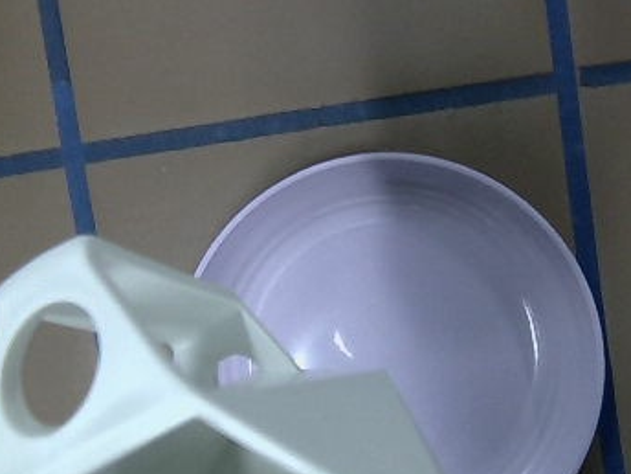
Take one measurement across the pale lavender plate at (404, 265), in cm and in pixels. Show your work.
Real size ≈ 18.6 cm
Opposite edges: (297, 174), (583, 454)
Apparent size = √((583 − 297)² + (454 − 174)²) = 400 px
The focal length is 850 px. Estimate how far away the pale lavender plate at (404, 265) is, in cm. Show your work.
Distance = focal length × real size / apparent size = 850 × 18.6 / 400 = 39.5 cm
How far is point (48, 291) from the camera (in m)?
0.155
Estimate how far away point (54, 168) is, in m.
0.413
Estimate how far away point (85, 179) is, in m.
0.413
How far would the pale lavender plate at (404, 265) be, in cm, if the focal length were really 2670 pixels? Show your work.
Distance = focal length × real size / apparent size = 2670 × 18.6 / 400 = 124.2 cm
